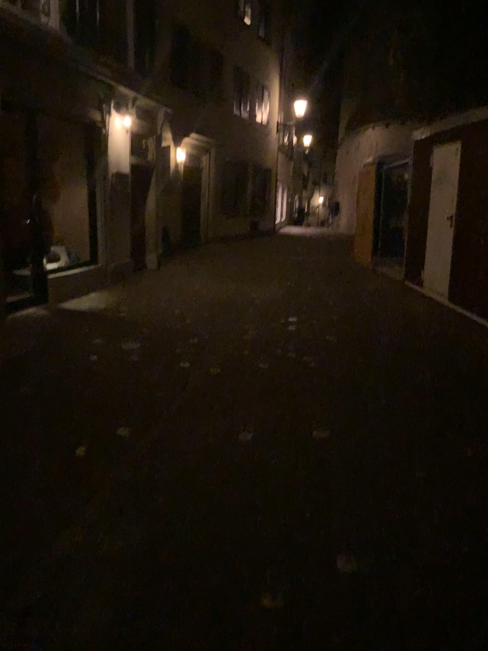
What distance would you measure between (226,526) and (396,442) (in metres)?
1.25

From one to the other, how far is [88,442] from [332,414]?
5.07 feet

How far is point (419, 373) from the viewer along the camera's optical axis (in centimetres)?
434

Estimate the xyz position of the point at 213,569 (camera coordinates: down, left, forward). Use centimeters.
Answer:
(99, 12, 215)

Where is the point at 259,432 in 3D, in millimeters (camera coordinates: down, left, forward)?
(696, -99, 3314)

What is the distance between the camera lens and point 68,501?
8.46ft

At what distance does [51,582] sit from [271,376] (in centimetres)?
249

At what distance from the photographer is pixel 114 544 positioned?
2289mm

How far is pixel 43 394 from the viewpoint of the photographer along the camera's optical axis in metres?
3.72

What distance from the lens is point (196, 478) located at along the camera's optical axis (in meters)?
2.80

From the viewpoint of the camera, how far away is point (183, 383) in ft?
13.5

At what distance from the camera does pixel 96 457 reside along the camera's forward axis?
2975mm

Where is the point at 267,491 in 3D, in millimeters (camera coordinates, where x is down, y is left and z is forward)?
(849, -118, 2672)

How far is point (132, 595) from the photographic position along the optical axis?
6.59 ft

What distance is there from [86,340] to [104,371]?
0.79 meters

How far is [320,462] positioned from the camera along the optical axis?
2.94 m
